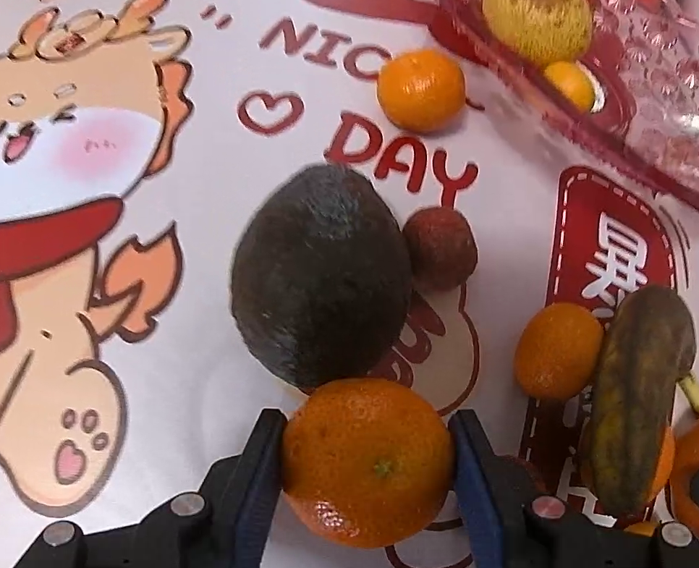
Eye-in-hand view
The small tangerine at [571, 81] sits 21 centimetres from the camera.
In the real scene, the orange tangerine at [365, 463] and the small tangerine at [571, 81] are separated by 22 centimetres, point to point.
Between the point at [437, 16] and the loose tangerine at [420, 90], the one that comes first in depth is the loose tangerine at [420, 90].
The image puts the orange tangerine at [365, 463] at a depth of 9 centimetres.
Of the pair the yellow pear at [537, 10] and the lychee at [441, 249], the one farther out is the yellow pear.
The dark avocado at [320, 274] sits 12 centimetres from the camera.
